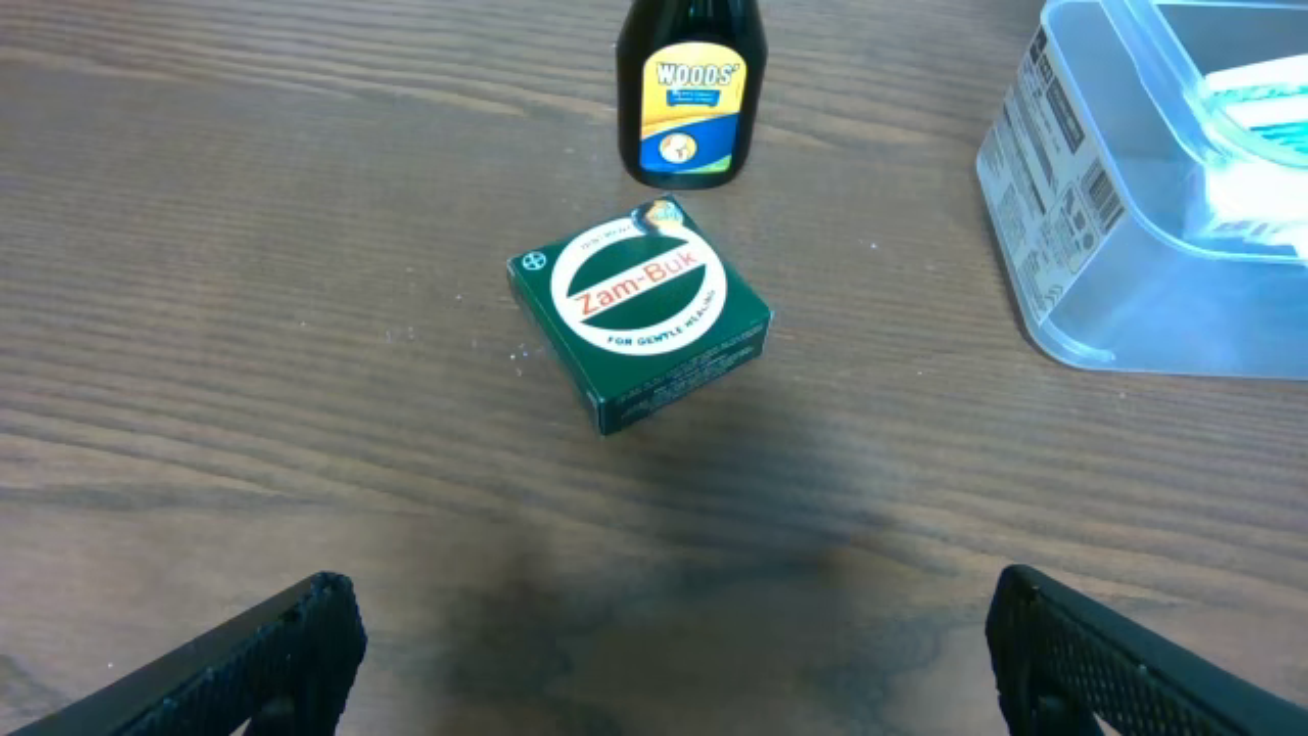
Estimate the green Zam-Buk box at (650, 315)'s real width, not how big it looks in the image.
Options: 2.5 inches | 1.5 inches
Answer: 2.5 inches
If you measured from the camera, would the container at (1147, 201) or the small dark bottle at (691, 43) be closer?
Options: the small dark bottle | the container
Answer: the container
